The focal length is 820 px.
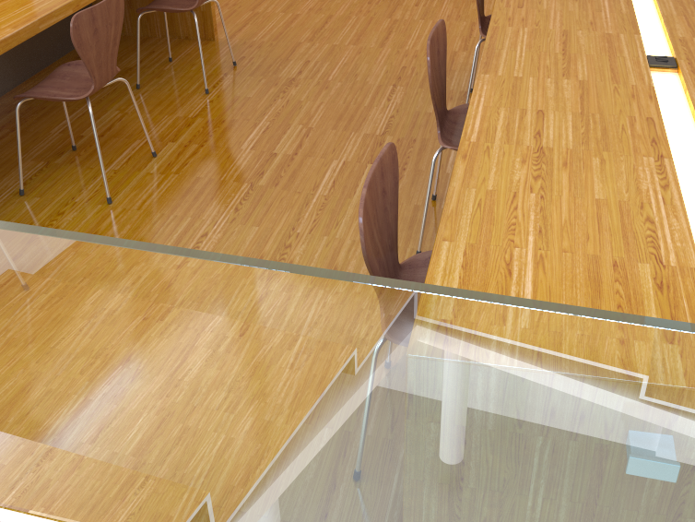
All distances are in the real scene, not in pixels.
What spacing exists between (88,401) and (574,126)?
1372 millimetres

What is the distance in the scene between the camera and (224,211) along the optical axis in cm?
303

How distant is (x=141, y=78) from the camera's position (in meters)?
4.21

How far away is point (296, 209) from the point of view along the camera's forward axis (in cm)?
303

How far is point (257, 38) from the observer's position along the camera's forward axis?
4743 millimetres

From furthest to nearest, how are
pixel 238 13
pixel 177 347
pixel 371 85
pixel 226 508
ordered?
pixel 238 13 > pixel 371 85 > pixel 226 508 > pixel 177 347

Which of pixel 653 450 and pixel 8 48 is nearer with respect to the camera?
pixel 653 450

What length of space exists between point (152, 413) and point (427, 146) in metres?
2.18

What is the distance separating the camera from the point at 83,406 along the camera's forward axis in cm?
161

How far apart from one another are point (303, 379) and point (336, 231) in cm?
153

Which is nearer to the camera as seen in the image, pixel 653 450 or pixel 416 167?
pixel 653 450

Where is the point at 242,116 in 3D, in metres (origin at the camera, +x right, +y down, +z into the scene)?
(-0.48, -0.66, 3.78)

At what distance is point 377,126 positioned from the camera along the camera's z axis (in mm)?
3652

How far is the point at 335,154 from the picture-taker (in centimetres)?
342

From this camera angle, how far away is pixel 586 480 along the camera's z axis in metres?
1.33

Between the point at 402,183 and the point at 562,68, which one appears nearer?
the point at 562,68

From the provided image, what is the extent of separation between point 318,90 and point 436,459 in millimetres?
2893

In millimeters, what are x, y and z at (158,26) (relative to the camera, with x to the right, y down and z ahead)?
(-1087, -1349, 4749)

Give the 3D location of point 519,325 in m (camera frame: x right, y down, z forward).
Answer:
(0.26, 0.10, 1.21)

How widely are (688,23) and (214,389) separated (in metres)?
2.28

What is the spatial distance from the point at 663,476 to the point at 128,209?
2.27m

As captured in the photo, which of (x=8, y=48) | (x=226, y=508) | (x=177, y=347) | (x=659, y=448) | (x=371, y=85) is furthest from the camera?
(x=371, y=85)

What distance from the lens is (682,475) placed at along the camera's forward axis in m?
1.27
